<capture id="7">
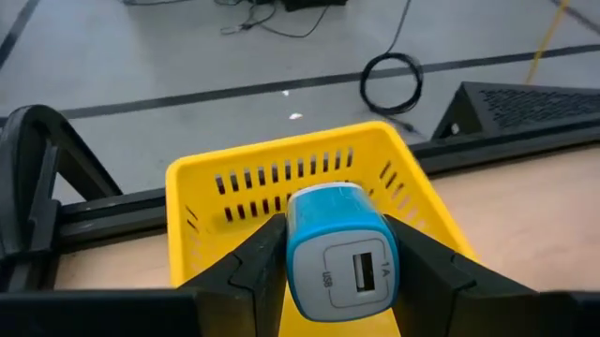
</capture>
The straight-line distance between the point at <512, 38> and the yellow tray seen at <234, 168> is 2320 mm.
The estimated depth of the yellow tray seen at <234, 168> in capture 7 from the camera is 141 mm.
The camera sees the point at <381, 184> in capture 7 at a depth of 156 mm.
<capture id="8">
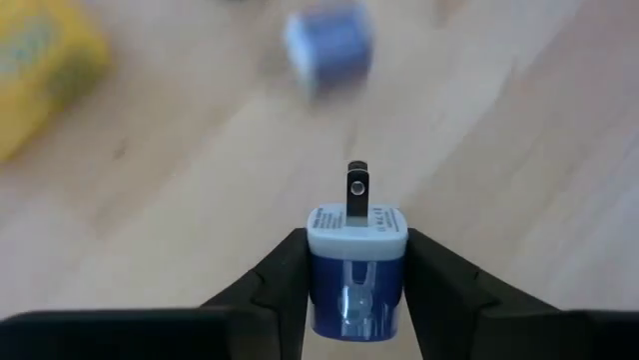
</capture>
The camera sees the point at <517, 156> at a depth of 147 mm.
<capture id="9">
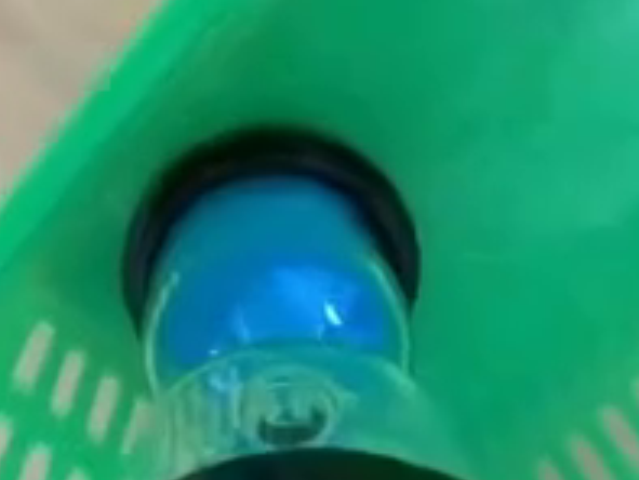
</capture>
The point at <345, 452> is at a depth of 83 mm.
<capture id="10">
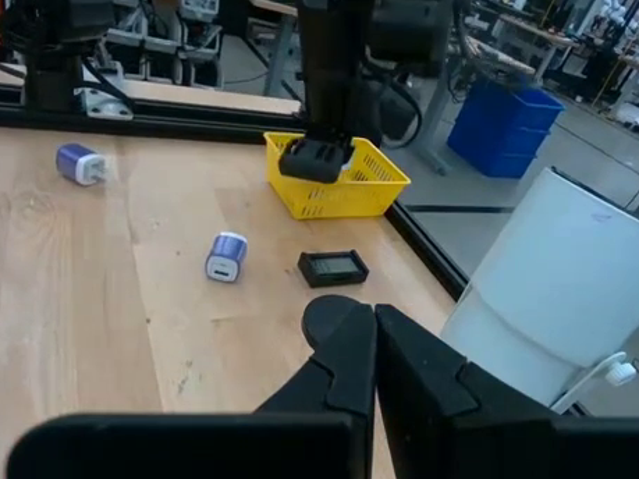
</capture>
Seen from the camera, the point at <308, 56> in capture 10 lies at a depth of 394 mm.
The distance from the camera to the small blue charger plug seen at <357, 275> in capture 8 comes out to 83 mm.
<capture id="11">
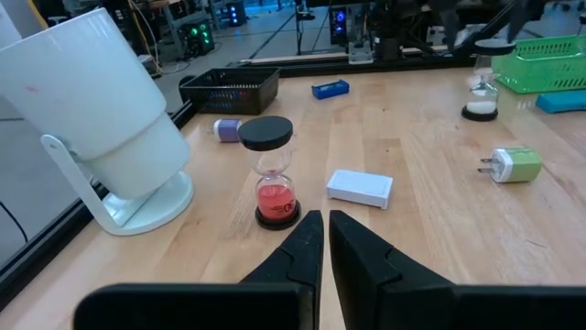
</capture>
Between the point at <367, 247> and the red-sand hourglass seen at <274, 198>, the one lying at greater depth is the red-sand hourglass seen at <274, 198>.
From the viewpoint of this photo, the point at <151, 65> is 3718 mm away.
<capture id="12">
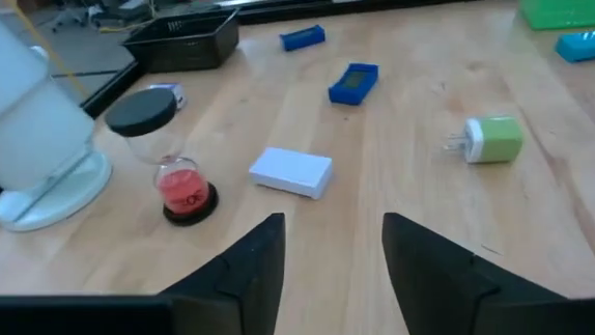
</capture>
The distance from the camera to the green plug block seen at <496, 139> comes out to 238 mm.
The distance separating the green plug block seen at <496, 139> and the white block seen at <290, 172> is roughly 152 mm.
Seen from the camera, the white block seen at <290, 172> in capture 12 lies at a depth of 265 mm.
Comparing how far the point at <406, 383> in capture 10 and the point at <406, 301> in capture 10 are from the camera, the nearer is the point at <406, 383> in capture 10.
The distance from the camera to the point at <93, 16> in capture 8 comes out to 182 mm.
